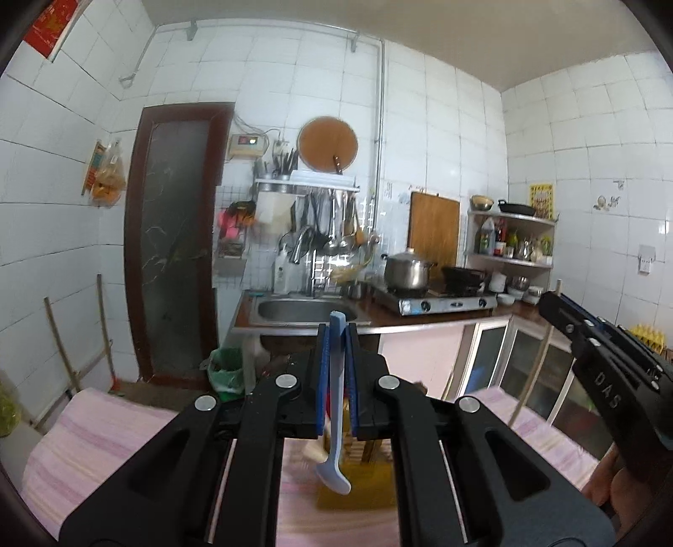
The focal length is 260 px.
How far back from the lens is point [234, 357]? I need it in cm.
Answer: 135.1 cm.
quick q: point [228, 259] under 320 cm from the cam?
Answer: Yes.
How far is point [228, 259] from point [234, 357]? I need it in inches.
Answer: 22.5 in.
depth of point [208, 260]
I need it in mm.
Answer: 1405 mm.
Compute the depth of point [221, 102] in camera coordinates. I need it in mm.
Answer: 1249 mm.
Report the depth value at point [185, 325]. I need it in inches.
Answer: 56.4 in.
